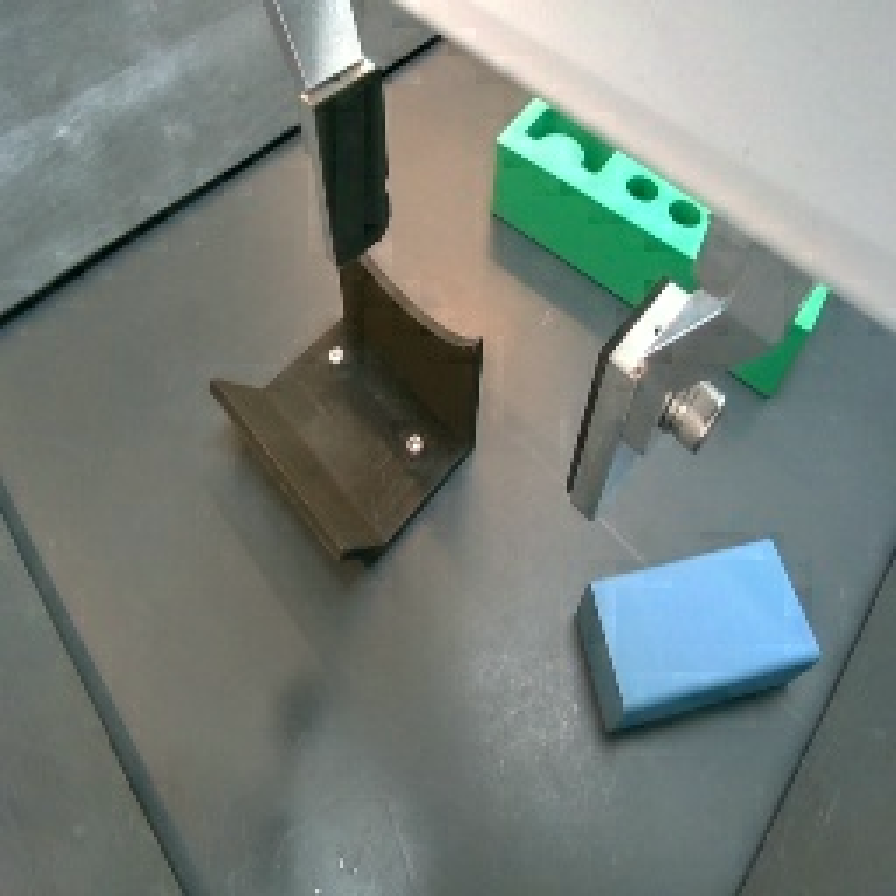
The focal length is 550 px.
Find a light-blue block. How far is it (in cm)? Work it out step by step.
Pixel: (673, 638)
Endpoints: (588, 660), (798, 607)
Size in pixels = √((798 − 588)² + (660 − 607)²) = 217 px
True size ≈ 10.4 cm
Distance = focal length × true size ÷ size in pixels = 550 × 10.4 ÷ 217 = 26.4 cm
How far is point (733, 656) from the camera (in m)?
0.256
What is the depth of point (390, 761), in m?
0.265
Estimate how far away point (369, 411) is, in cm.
34.6
